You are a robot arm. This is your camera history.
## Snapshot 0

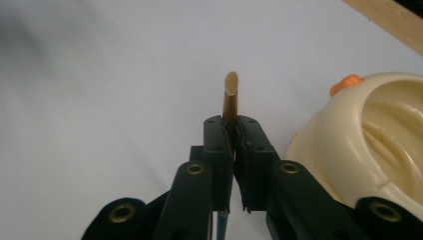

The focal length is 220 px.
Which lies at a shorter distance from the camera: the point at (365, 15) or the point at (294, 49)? It's the point at (294, 49).
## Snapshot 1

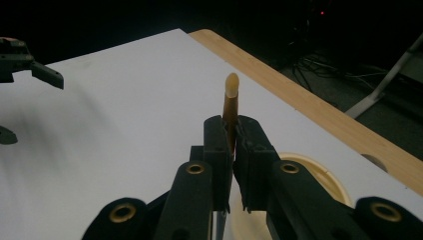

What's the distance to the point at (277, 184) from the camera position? The point at (277, 184) sits about 6.3 cm away.
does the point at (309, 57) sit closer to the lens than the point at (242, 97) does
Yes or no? no
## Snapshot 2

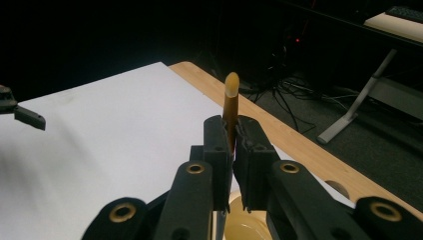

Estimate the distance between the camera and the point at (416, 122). About 161.1 cm from the camera.
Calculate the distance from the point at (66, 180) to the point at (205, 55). roughly 139.5 cm
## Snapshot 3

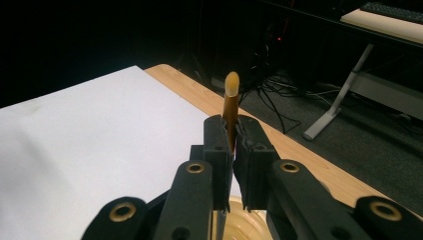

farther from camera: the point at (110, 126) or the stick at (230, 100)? My answer is the point at (110, 126).
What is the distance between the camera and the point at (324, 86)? The point at (324, 86) sits about 187.3 cm away.
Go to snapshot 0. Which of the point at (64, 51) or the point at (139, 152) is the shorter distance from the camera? The point at (139, 152) is in front.
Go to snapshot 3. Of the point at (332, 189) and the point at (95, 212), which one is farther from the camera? The point at (332, 189).
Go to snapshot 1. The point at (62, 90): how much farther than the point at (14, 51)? I'd say 13.3 cm.
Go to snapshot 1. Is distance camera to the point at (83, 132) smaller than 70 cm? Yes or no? yes
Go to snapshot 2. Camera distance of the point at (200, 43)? Roughly 150.4 cm from the viewpoint.
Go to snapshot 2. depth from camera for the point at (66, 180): 34.0 cm or so.
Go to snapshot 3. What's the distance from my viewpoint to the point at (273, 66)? Close to 196.8 cm.
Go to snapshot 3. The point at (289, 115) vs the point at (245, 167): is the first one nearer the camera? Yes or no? no
